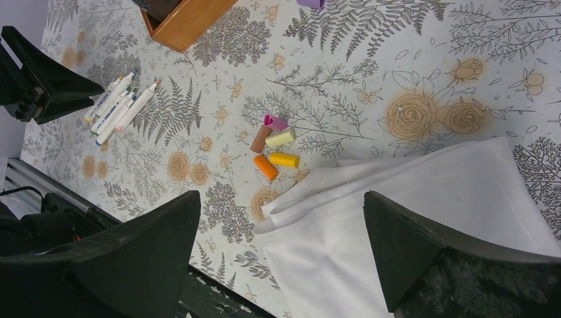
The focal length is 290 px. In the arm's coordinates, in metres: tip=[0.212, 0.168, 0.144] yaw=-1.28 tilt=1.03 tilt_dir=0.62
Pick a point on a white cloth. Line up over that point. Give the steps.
White cloth: pixel (458, 185)
Where the gripper would land: (347, 189)
Error right in the image ≈ 0.086 m
Error up in the image ≈ 0.004 m
Image right, in the arm's axes = (cos(yaw), sin(yaw)) = (cos(-1.28), sin(-1.28)) = (0.287, -0.958)
Image up, in the arm's axes = (-sin(yaw), cos(yaw)) = (0.958, 0.287)
Move = error right × image right + error up × image up = 0.086 × (0.287, -0.958) + 0.004 × (0.958, 0.287) = (0.029, -0.081) m
Goal = tip + move = (0.212, 0.168) + (0.029, -0.081) = (0.241, 0.087) m
Distance to move = √(0.029² + (-0.081)²) = 0.086 m
Lined up before moving (within 0.02 m)? 0.086 ≥ 0.02, so no
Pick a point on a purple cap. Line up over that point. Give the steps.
Purple cap: pixel (273, 122)
Where the gripper would land: (347, 189)
Error right in the image ≈ -0.070 m
Error up in the image ≈ 0.065 m
Image right, in the arm's axes = (cos(yaw), sin(yaw)) = (cos(-1.28), sin(-1.28)) = (0.287, -0.958)
Image up, in the arm's axes = (-sin(yaw), cos(yaw)) = (0.958, 0.287)
Move = error right × image right + error up × image up = -0.070 × (0.287, -0.958) + 0.065 × (0.958, 0.287) = (0.042, 0.086) m
Goal = tip + move = (0.212, 0.168) + (0.042, 0.086) = (0.254, 0.254) m
Distance to move = √(0.042² + 0.086²) = 0.096 m
Lined up before moving (within 0.02 m)? 0.096 ≥ 0.02, so no
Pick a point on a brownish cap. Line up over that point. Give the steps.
Brownish cap: pixel (258, 145)
Where the gripper would land: (347, 189)
Error right in the image ≈ -0.102 m
Error up in the image ≈ 0.046 m
Image right, in the arm's axes = (cos(yaw), sin(yaw)) = (cos(-1.28), sin(-1.28)) = (0.287, -0.958)
Image up, in the arm's axes = (-sin(yaw), cos(yaw)) = (0.958, 0.287)
Move = error right × image right + error up × image up = -0.102 × (0.287, -0.958) + 0.046 × (0.958, 0.287) = (0.015, 0.111) m
Goal = tip + move = (0.212, 0.168) + (0.015, 0.111) = (0.227, 0.279) m
Distance to move = √(0.015² + 0.111²) = 0.112 m
Lined up before moving (within 0.02 m)? 0.112 ≥ 0.02, so no
